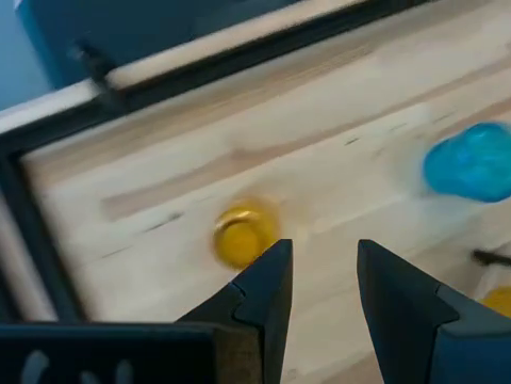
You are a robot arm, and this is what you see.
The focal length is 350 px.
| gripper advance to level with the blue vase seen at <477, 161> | 18.2 centimeters |
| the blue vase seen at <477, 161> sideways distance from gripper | right by 13.8 centimeters |
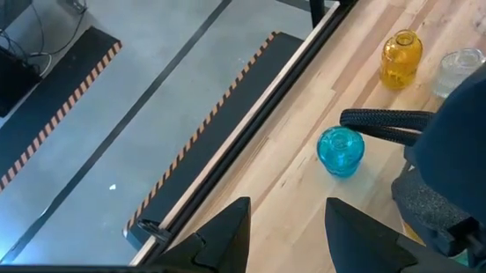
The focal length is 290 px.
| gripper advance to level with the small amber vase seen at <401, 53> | 38.2 centimeters |
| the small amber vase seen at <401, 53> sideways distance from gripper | right by 20.3 centimeters |
